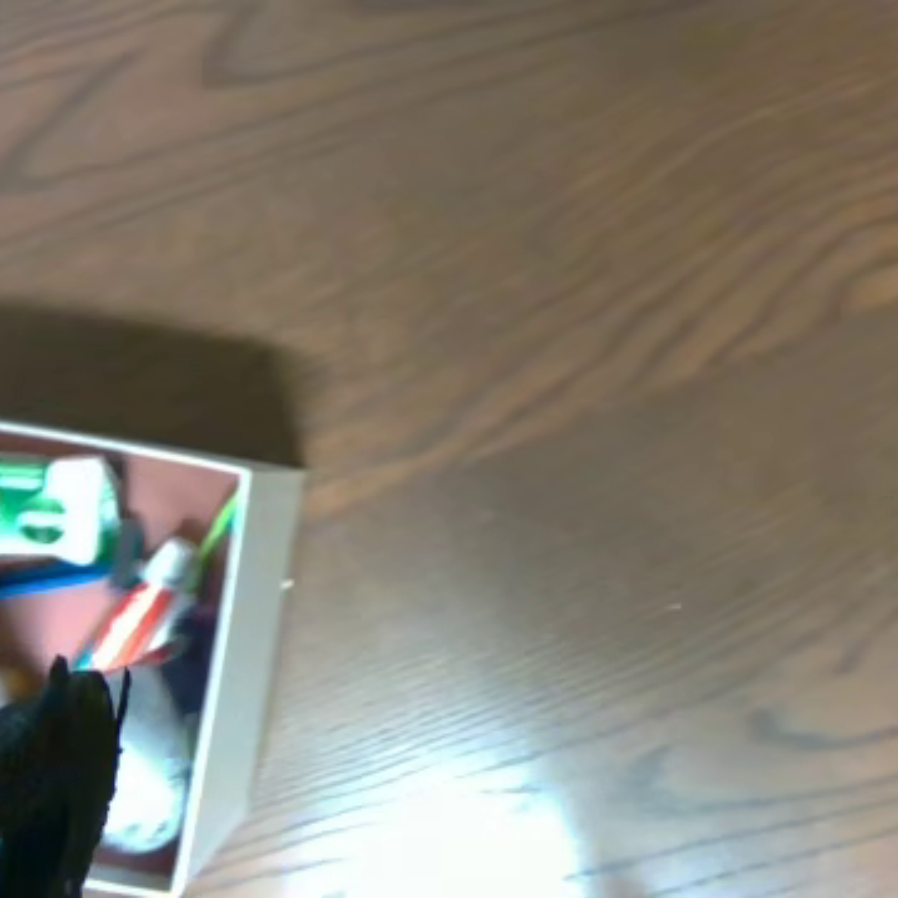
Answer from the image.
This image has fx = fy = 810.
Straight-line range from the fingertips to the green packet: 414mm.
